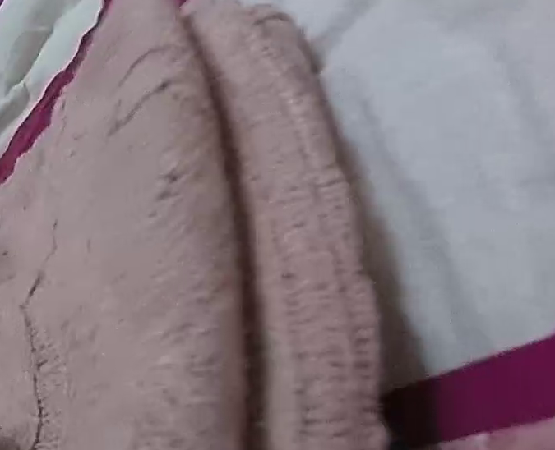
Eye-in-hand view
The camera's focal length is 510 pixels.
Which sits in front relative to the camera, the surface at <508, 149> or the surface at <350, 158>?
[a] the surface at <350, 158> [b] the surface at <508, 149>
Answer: b
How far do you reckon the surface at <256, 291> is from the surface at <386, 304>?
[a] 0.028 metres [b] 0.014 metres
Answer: a
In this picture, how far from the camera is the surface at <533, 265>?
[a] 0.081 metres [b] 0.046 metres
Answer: a
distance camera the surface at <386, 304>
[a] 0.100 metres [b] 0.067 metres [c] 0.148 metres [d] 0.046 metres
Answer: a
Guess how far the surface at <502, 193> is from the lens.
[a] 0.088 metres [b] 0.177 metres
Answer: a
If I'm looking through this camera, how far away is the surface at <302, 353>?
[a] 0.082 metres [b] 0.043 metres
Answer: a
